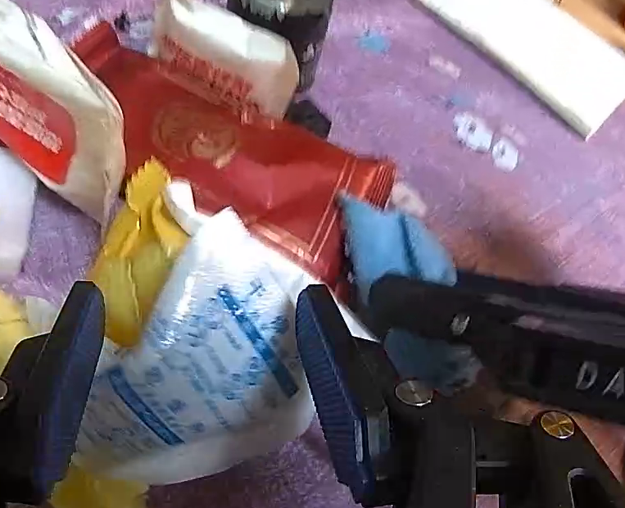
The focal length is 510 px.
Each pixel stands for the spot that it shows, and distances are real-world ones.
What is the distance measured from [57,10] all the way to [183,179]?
178mm

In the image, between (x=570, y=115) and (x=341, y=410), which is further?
(x=570, y=115)

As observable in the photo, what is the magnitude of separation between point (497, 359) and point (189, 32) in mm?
174

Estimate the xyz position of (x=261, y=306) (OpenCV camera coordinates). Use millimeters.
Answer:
(-11, 12, 113)

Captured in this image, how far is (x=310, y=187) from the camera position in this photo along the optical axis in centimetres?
19.9

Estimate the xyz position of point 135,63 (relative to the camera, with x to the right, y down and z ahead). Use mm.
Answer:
(-80, -87, 209)

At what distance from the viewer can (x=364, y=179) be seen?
0.694ft

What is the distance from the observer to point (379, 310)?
172 mm

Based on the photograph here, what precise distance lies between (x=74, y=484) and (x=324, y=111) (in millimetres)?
211

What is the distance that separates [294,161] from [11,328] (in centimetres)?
12.5

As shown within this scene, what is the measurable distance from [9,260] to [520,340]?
16.1 cm

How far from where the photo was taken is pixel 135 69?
20.7cm

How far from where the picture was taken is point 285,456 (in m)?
0.158

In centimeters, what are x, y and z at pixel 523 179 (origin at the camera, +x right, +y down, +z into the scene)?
(12.3, -3.8, 27.1)

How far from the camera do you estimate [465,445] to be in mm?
74

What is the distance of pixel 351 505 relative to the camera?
0.153 meters

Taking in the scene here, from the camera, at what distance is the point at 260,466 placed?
15.3 centimetres

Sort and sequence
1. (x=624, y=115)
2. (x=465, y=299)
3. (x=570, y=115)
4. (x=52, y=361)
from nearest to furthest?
(x=52, y=361) → (x=465, y=299) → (x=570, y=115) → (x=624, y=115)

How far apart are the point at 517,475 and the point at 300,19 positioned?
0.695 feet

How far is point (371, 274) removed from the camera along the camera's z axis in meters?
0.183

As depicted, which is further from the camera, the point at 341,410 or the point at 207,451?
the point at 207,451

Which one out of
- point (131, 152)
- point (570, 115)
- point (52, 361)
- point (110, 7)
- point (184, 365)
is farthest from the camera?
point (570, 115)

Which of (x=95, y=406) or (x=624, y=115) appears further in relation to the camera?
(x=624, y=115)
